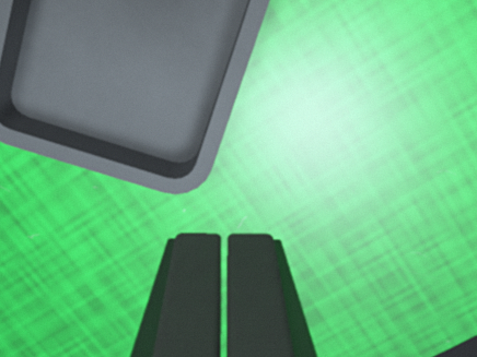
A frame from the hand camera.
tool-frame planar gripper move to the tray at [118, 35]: Left by 5 centimetres / up by 3 centimetres.
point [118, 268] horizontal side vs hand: Left.
